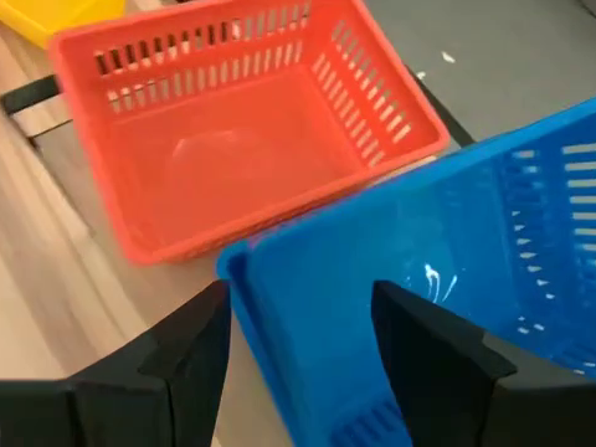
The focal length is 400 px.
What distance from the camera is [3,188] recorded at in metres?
0.338

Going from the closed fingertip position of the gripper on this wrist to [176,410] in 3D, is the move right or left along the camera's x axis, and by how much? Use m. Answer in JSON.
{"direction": "left", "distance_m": 0.020}

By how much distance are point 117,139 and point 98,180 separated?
0.069 m

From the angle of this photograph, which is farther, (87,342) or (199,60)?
(87,342)

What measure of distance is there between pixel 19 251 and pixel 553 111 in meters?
1.919

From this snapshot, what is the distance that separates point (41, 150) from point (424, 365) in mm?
213

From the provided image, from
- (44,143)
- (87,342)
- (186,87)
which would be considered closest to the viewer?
(44,143)

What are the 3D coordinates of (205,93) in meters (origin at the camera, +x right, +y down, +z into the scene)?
(-0.055, -0.077, 0.238)

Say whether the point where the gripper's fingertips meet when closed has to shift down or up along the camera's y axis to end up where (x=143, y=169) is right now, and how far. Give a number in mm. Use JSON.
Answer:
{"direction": "up", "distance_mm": 48}

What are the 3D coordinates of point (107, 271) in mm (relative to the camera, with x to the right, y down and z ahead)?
(-164, 41, 335)

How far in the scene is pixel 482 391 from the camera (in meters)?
0.064

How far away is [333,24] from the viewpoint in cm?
23.4

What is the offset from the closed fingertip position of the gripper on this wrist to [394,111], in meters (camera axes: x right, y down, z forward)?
(0.048, -0.079, 0.110)

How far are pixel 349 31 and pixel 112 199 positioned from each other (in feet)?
0.525

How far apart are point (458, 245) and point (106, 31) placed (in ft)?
0.654

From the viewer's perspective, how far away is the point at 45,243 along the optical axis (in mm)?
330

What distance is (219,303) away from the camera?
0.286ft

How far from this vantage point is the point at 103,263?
33.6 cm

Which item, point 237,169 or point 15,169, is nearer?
point 237,169

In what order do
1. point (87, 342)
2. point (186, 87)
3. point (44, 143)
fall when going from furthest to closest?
point (87, 342) > point (186, 87) > point (44, 143)

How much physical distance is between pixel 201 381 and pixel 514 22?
2.182 metres

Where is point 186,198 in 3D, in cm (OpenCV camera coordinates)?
(-6.0, -1.4, 21.4)

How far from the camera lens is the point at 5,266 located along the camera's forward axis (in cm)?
31.7

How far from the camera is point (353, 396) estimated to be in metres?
0.201

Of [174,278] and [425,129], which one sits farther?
[174,278]

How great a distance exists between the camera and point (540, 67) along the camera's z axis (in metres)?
1.761

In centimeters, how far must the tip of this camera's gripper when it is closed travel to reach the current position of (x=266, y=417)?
25.7
